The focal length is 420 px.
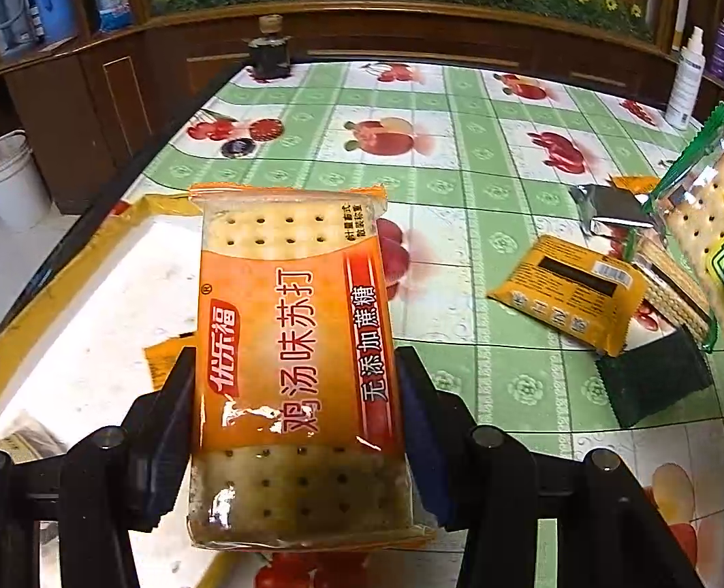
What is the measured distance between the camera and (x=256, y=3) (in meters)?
1.031

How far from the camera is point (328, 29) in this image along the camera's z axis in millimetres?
1081

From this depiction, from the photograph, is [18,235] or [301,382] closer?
[301,382]

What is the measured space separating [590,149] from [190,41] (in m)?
1.239

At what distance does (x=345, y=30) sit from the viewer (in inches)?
42.67

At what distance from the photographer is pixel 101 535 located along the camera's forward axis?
0.048 m

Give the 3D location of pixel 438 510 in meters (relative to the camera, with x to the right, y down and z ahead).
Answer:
(0.017, 0.044, 0.076)

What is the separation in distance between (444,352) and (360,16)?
115.9cm

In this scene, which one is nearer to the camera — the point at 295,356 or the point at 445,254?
the point at 295,356

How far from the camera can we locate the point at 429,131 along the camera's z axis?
0.438 m

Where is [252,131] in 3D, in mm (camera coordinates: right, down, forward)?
(-117, -177, 420)

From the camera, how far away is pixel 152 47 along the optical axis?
3.620ft

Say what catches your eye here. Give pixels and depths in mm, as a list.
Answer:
- orange cracker pack (297, 345): 109 mm
- desk (466, 160): 396 mm

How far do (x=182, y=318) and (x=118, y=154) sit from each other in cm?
139.4

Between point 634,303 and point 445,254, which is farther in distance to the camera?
point 445,254

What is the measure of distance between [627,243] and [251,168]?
1.133 feet

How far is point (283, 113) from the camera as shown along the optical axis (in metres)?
0.461

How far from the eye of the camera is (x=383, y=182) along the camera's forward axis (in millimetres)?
370
